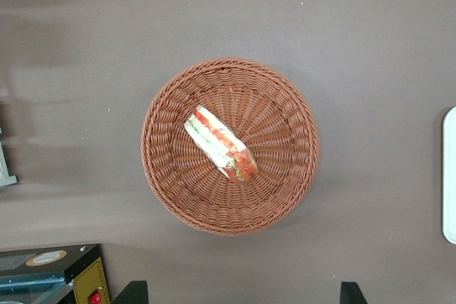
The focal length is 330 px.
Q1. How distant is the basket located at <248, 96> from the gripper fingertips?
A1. 449 mm

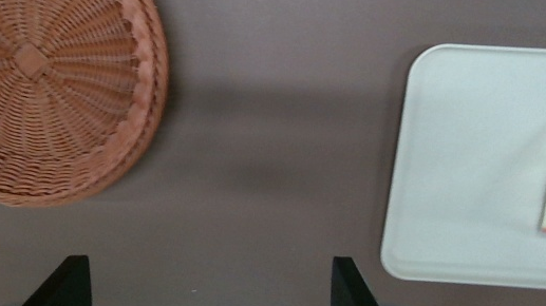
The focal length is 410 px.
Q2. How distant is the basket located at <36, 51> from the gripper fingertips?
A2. 348 mm

